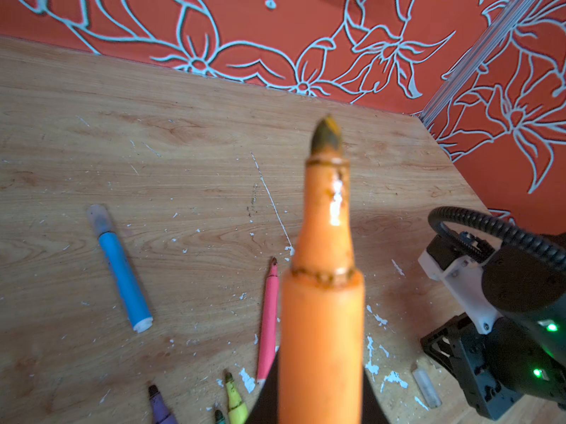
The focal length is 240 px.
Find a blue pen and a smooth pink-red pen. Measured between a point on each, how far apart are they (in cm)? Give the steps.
Blue pen: at (99, 217), depth ≈ 24.8 cm
Smooth pink-red pen: at (269, 323), depth ≈ 25.2 cm
Offset in the image plane ≈ 20.5 cm
Depth offset = 25.2 - 24.8 = 0.4 cm
Straight-line distance = √(offset in the image plane² + depth offset²) = √(20.5² + 0.4²) = 20.5 cm
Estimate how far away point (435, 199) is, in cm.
53.0
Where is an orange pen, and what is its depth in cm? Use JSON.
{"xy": [328, 384], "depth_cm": 4.9}
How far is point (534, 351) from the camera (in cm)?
18.6
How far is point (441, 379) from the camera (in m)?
0.299
